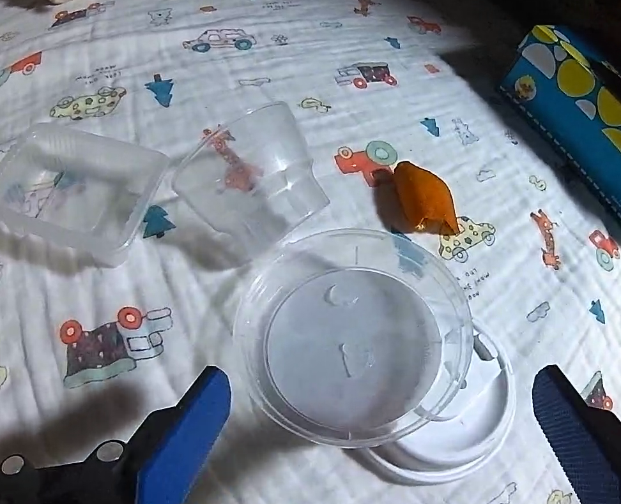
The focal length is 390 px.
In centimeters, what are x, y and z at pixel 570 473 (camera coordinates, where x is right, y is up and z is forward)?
(6.3, -5.7, 7.1)

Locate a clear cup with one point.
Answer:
[252, 179]

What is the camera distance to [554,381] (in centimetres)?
8.9

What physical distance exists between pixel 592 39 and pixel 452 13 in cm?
17.8

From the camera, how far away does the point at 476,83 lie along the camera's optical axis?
1.070 ft

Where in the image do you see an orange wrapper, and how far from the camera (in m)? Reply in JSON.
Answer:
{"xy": [425, 198], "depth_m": 0.209}

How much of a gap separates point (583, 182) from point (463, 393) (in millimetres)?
267

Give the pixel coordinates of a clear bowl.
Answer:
[354, 339]

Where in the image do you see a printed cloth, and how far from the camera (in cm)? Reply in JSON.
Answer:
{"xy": [265, 39], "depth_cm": 27.7}

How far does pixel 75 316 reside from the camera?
154 millimetres

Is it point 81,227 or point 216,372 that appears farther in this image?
point 81,227

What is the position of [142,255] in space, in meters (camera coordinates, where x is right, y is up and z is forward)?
(-0.081, -0.001, 0.176)

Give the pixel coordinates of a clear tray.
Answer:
(70,192)

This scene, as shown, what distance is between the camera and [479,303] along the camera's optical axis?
0.208 meters

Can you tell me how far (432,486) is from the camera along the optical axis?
0.152 meters

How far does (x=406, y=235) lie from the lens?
0.218m

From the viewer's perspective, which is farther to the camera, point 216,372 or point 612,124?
point 612,124

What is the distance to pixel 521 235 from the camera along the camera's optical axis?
24.3cm

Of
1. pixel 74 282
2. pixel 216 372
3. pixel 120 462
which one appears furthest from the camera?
pixel 74 282

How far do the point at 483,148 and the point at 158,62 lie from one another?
251mm

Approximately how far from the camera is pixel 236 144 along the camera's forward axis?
14.5 cm

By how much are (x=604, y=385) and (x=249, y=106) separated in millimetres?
297
